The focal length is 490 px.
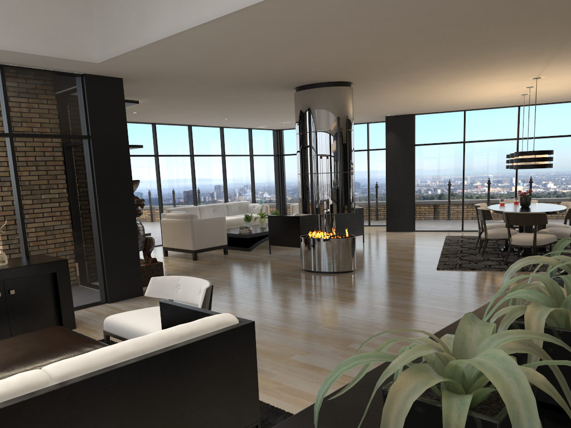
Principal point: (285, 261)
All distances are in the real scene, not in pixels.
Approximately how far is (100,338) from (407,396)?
4.67 meters

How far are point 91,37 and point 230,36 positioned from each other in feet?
5.63

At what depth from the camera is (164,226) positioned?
9520 mm

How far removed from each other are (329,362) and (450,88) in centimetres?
581

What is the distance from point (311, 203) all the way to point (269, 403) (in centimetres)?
443

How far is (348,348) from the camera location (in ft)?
13.9

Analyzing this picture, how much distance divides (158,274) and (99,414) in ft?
17.5

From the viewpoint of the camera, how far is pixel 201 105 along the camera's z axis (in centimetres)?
858

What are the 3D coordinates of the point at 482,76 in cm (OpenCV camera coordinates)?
(279, -262, 697)

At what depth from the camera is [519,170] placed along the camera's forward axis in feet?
35.6

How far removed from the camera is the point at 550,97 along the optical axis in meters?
9.57

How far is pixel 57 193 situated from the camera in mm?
5650

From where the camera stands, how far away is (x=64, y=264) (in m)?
5.00

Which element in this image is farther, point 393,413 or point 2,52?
point 2,52

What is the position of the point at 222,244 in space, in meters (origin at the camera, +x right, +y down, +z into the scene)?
(-1.21, -0.31, 9.50)

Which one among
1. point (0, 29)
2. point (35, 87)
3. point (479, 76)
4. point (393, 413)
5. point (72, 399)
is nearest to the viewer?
point (393, 413)

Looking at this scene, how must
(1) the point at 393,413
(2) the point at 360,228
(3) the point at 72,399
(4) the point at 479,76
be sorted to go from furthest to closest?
(2) the point at 360,228
(4) the point at 479,76
(3) the point at 72,399
(1) the point at 393,413

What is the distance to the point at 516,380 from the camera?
1.72 feet

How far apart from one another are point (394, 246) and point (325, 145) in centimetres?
345

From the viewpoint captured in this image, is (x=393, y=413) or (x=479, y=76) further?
(x=479, y=76)

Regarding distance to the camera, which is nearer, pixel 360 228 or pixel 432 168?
pixel 360 228

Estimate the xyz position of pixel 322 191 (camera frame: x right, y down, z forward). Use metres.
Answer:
(0.54, -1.01, 7.16)

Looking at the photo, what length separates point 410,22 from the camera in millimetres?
4243
